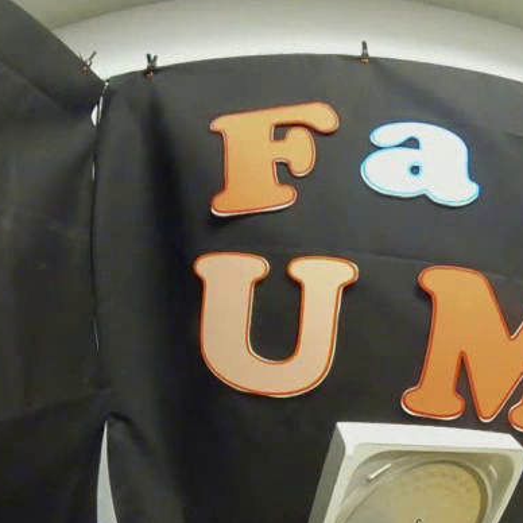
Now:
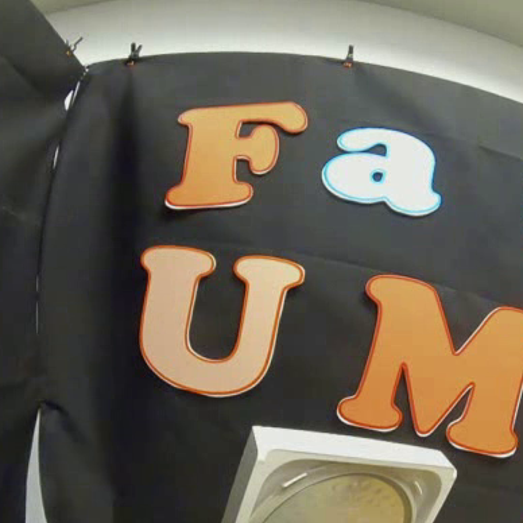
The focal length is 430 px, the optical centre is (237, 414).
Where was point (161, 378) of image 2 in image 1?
[225, 382]
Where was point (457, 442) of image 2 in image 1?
[520, 426]
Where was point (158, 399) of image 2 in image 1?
[223, 404]
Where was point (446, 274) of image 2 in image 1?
[494, 261]
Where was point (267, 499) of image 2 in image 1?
[354, 492]
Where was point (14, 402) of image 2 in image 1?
[82, 416]
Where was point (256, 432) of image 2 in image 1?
[340, 427]
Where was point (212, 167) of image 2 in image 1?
[252, 172]
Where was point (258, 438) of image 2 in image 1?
[343, 434]
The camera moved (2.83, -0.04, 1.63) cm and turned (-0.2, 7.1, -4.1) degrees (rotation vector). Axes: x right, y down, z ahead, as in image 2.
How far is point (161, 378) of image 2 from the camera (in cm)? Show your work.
Same point in image 1: (225, 382)
Lens distortion: too large to triangulate
Depth by eye ≈ 87.0 cm
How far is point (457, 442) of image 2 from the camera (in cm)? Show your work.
Same point in image 1: (520, 426)
Lens distortion: too large to triangulate
Depth by eye ≈ 73.0 cm
